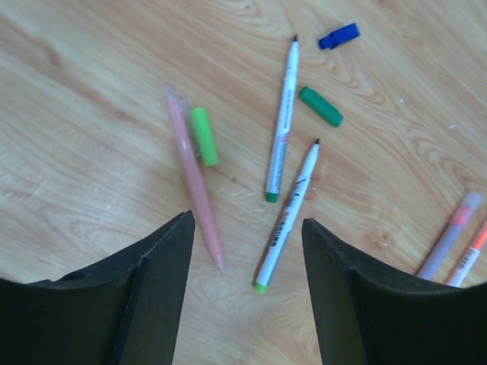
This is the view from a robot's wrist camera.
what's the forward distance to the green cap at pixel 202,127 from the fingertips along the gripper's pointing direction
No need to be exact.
86 millimetres
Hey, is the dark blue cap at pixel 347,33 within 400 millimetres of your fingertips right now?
yes
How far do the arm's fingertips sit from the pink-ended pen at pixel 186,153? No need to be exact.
89 millimetres
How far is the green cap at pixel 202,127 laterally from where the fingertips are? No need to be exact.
left by 34 millimetres
